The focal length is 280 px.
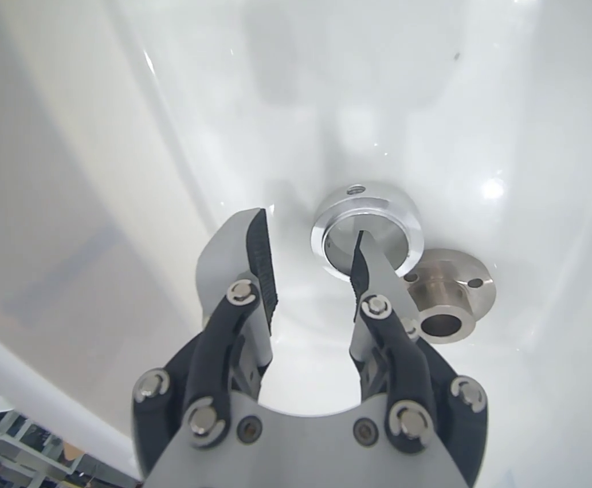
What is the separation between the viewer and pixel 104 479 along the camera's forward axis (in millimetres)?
2999

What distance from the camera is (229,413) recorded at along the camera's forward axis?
61 millimetres

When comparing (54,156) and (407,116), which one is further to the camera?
(54,156)

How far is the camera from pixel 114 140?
0.420 feet

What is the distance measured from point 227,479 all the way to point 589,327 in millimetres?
199

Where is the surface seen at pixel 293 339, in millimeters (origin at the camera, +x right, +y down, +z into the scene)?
(-2, 70, 201)

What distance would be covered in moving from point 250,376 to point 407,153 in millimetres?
97

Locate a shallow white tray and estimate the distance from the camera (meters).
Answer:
(178,76), 0.105 meters

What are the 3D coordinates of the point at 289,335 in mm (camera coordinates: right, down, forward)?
(-4, 66, 198)

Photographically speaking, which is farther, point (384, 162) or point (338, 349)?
point (338, 349)

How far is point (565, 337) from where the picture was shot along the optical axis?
0.480 feet

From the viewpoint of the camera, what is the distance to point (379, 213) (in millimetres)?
111

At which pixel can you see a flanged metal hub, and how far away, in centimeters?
(451,300), 11.8 centimeters

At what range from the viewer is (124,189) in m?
0.146

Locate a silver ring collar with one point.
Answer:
(366, 206)

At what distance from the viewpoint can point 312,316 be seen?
0.589ft

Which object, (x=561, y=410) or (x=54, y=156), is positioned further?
(x=561, y=410)

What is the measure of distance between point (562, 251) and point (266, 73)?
0.149 m

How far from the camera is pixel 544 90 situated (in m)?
0.081

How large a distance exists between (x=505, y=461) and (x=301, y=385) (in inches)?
9.94
